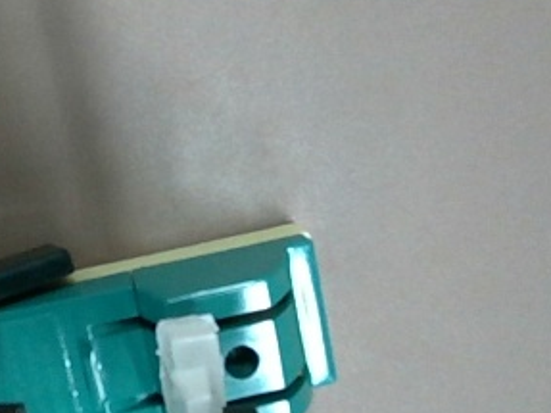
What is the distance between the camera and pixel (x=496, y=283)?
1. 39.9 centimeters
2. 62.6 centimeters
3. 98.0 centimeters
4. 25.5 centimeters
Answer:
4
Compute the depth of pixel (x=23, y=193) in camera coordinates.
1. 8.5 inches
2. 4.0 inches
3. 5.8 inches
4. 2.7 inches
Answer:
1
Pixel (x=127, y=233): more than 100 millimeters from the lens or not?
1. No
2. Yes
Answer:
2
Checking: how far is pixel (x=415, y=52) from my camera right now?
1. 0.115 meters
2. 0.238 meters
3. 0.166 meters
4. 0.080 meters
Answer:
2
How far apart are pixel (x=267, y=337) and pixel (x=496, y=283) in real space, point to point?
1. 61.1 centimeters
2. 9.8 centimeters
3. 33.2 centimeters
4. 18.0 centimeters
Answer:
2
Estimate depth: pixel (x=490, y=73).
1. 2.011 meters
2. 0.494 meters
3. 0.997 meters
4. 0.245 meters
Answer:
4
